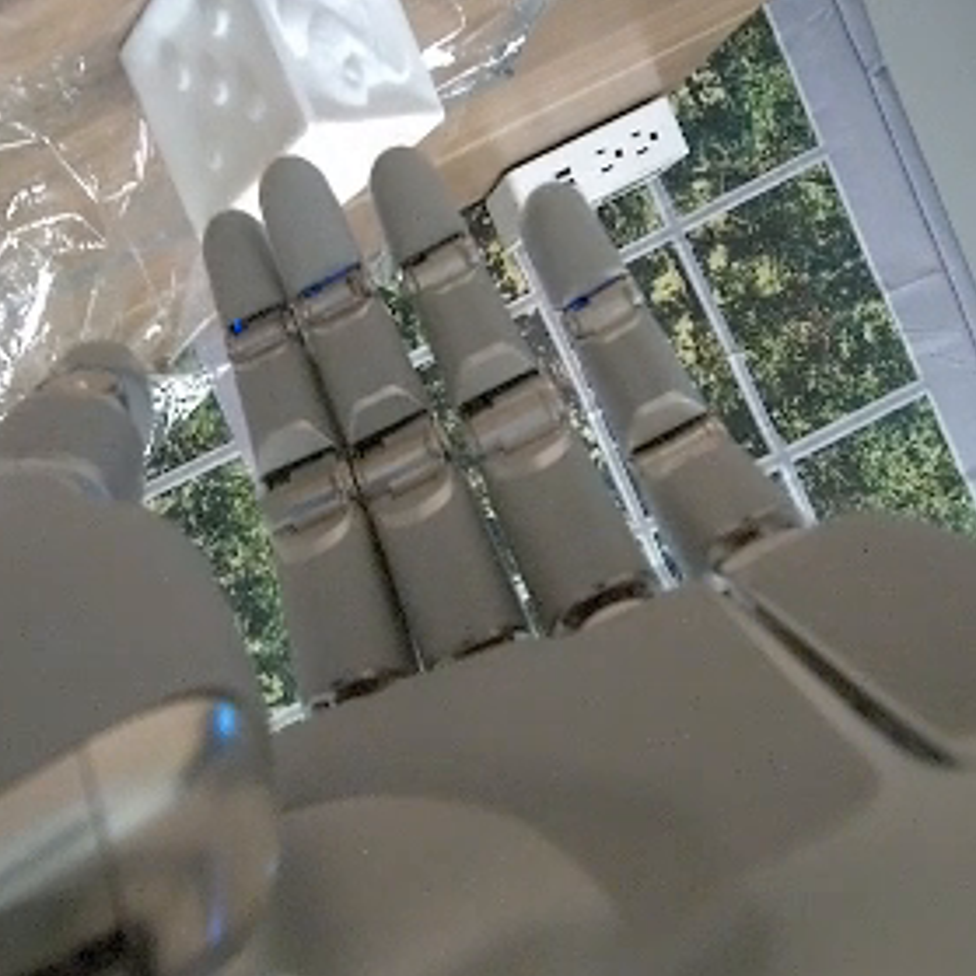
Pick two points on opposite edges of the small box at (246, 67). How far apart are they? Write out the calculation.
Real size: about 7.1 cm
Opposite edges: (145, 111), (396, 4)
Size in pixels = sqrt((396 - 145)^2 + (111 - 4)^2) = 273 px
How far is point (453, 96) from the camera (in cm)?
36.6
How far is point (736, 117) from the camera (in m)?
0.648
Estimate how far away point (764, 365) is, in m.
0.655
